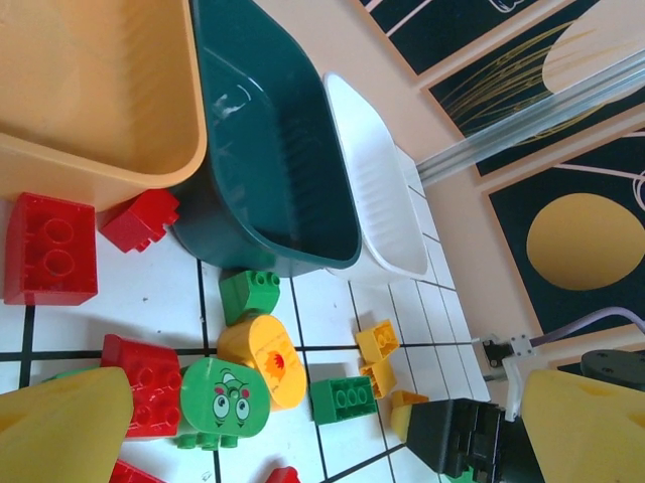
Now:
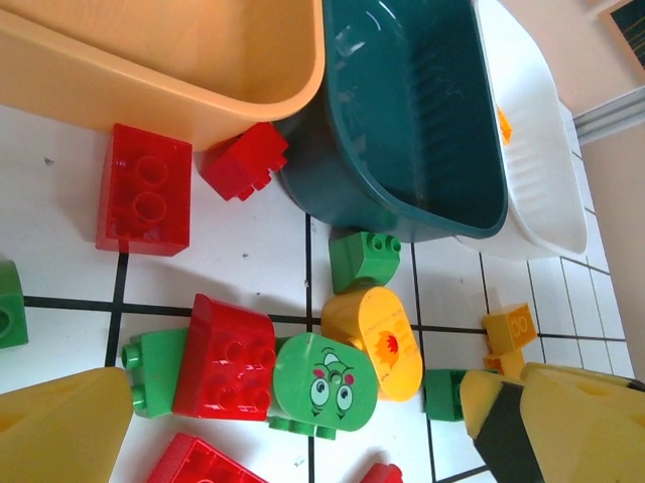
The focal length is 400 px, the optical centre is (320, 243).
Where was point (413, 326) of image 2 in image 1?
[297, 347]
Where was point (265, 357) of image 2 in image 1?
[172, 380]
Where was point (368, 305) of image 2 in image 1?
[256, 330]
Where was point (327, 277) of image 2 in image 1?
[219, 312]
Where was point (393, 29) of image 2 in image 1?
[262, 100]
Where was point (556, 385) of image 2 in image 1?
on the gripper
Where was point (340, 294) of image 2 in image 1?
[231, 325]
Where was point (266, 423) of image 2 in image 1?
[175, 444]
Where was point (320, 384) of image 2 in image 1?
[221, 400]
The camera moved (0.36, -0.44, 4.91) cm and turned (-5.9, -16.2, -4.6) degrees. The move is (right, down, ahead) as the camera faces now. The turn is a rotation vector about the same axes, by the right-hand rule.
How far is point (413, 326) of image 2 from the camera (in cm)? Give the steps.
Same point in image 1: (297, 347)
Lens distortion: small
Corrected for the turn = (297, 347) rotated by (5.9, 16.2, 4.6) degrees = (404, 308)
Parallax in y = 308 - 326 = -18 px
Pixels from centre = 308 - 243 = 65 px
Depth = (focal length · move down - pixels from centre · move ahead) / parallax = (400 · (-0.44) - 65 · 4.91) / (-18) = (-176 - 319.15) / (-18) = -495.15 / (-18) = 27.5 cm
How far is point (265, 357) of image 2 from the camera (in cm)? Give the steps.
Same point in image 1: (172, 380)
Lens distortion: small
Corrected for the turn = (172, 380) rotated by (5.9, 16.2, 4.6) degrees = (286, 322)
Parallax in y = 322 - 357 = -35 px
Pixels from centre = 322 - 243 = 79 px
Depth = (focal length · move down - pixels from centre · move ahead) / parallax = (400 · (-0.44) - 79 · 4.91) / (-35) = (-176 - 387.89) / (-35) = -563.89 / (-35) = 16.1 cm
